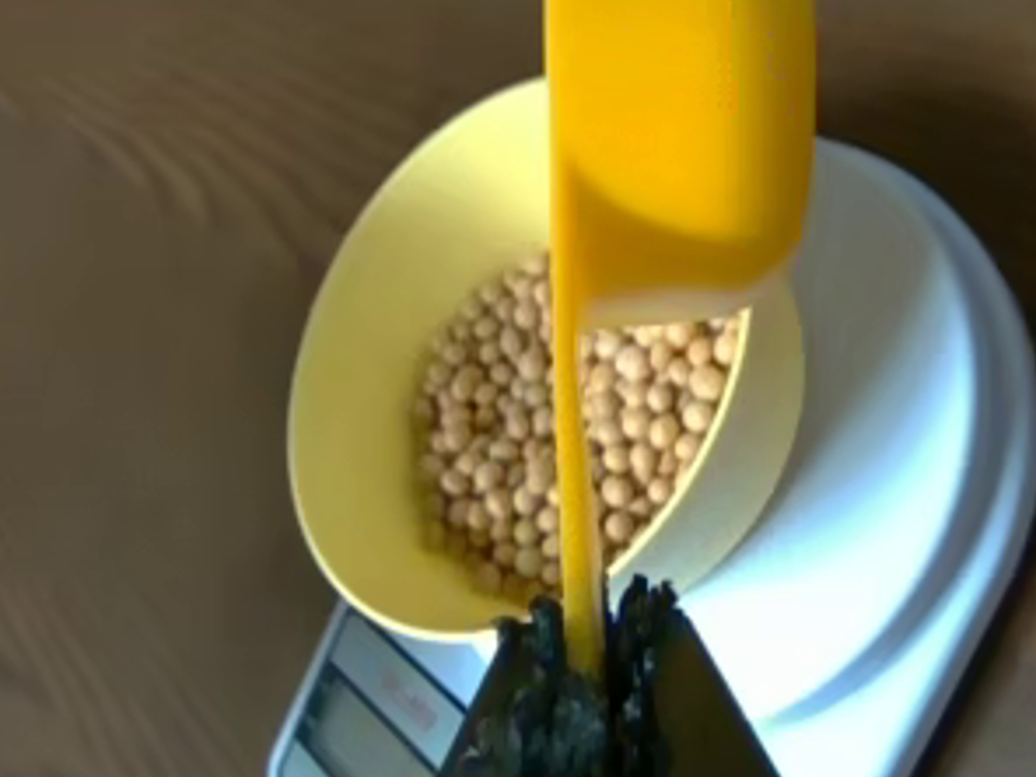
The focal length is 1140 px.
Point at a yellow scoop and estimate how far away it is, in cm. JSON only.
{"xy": [684, 43], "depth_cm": 11.9}
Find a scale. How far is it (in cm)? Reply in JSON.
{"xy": [845, 607], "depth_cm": 21.5}
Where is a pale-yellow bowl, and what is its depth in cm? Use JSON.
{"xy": [449, 229], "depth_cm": 26.4}
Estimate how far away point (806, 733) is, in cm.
22.3
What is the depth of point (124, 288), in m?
0.489
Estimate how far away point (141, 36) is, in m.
0.568
